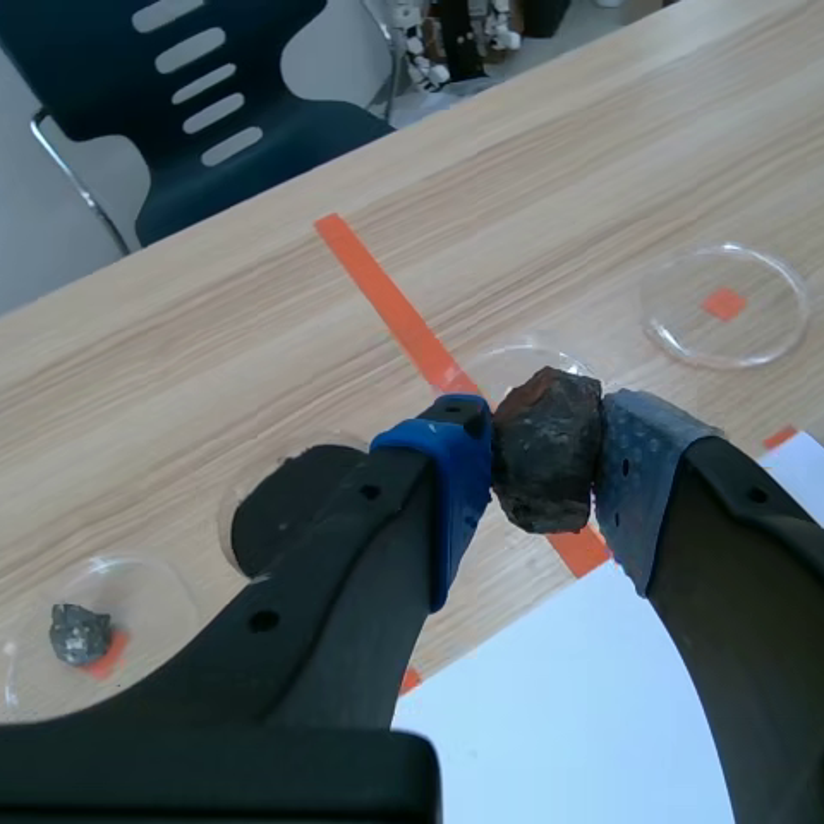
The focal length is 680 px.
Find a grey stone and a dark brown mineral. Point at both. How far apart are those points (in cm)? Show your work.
Grey stone: pixel (84, 632), depth ≈ 30.5 cm
Dark brown mineral: pixel (550, 450), depth ≈ 13.5 cm
Offset in the image plane ≈ 21.4 cm
Depth offset = 30.5 − 13.5 = 17.0 cm
Total distance = √(offset in the image plane² + depth offset²) = √(21.4² + 17.0²) = 27.3 cm
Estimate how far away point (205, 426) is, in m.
0.389
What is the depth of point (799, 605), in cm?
8.3
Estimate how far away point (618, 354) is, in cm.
37.9
